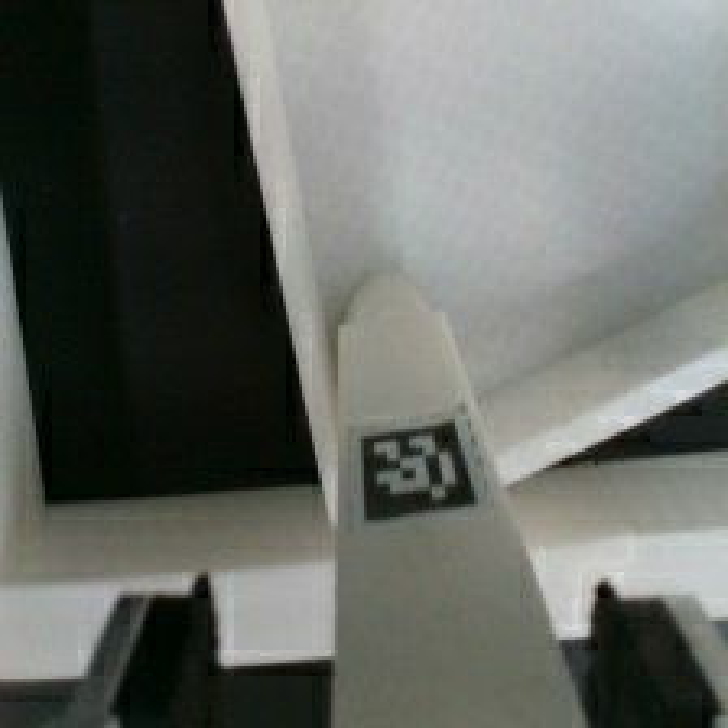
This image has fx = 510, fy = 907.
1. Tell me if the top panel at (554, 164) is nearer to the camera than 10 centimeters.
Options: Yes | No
No
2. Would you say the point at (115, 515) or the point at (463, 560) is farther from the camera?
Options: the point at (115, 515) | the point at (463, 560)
the point at (115, 515)
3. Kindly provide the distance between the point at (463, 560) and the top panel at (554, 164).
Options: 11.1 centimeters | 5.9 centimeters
11.1 centimeters
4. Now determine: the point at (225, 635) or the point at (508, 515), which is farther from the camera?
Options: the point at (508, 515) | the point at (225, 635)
the point at (225, 635)
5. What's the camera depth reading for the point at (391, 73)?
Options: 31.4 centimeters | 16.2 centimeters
16.2 centimeters
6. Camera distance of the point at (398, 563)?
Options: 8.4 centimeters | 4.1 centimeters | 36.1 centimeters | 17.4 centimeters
8.4 centimeters
